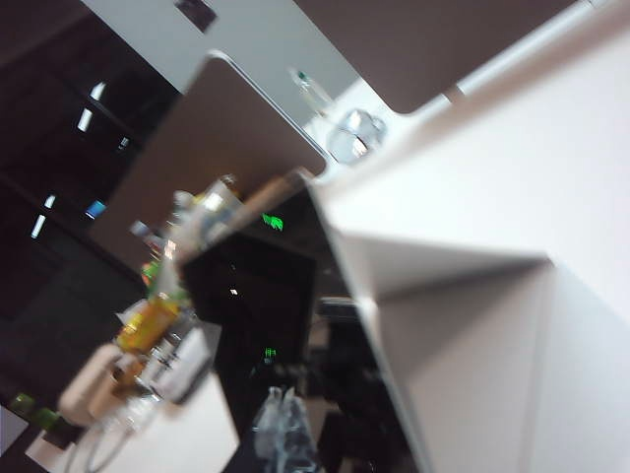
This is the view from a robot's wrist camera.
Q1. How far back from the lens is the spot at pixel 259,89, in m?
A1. ~0.833 m

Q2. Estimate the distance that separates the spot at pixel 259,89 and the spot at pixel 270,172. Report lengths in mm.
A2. ~188 mm

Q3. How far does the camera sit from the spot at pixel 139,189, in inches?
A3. ~47.5 in

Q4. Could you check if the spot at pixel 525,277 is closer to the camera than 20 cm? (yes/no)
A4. no

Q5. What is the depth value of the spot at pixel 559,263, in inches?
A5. ~12.8 in

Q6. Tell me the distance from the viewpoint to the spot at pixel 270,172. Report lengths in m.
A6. ~0.961 m

